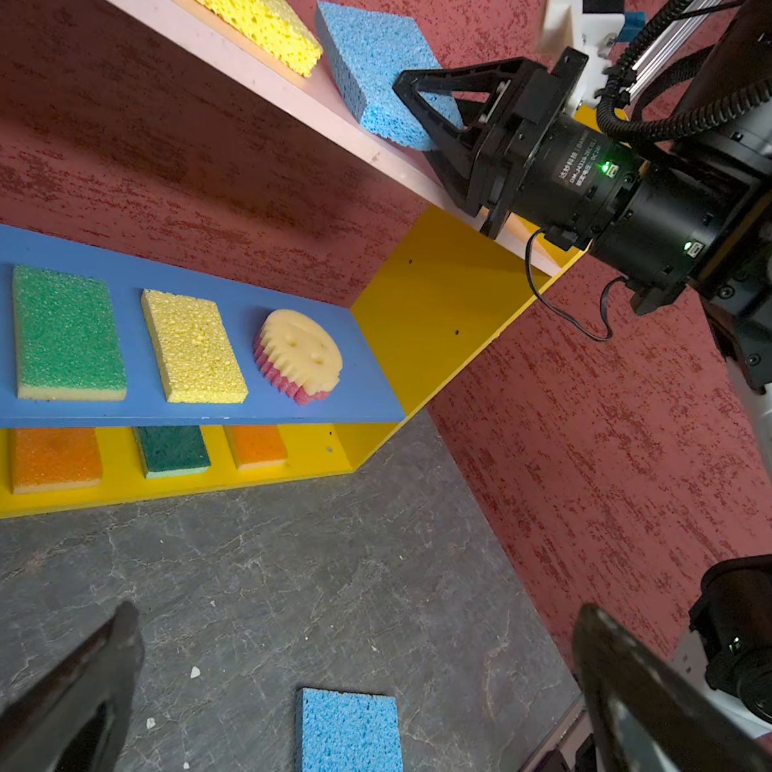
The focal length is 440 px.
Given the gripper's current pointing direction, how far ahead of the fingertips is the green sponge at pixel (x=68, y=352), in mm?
249 millimeters from the fingertips.

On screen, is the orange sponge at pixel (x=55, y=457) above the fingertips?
Yes.

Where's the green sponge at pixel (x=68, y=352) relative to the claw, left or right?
Easy: left.

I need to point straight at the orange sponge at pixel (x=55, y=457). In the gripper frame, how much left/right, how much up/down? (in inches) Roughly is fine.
The sideways and vertical offset from the gripper's axis to the orange sponge at pixel (x=55, y=457) is 11 inches to the left and 6 inches down.

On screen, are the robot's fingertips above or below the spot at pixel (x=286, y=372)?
In the picture, the robot's fingertips are below the spot at pixel (x=286, y=372).

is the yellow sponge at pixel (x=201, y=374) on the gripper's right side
No

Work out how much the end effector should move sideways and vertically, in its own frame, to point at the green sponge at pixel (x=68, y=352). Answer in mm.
The in-plane displacement from the gripper axis to the green sponge at pixel (x=68, y=352) amounts to 218 millimeters to the left and 41 millimeters down.

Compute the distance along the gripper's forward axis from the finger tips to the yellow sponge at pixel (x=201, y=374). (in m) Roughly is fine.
That'd be 0.31 meters.

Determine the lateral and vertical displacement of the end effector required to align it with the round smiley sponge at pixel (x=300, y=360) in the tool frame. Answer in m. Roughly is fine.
Go 0.06 meters to the left and 0.10 meters down.

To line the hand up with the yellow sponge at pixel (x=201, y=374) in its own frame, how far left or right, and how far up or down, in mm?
To line the gripper up with the yellow sponge at pixel (x=201, y=374) in its own frame, it should move 141 millimeters to the left and 87 millimeters down.

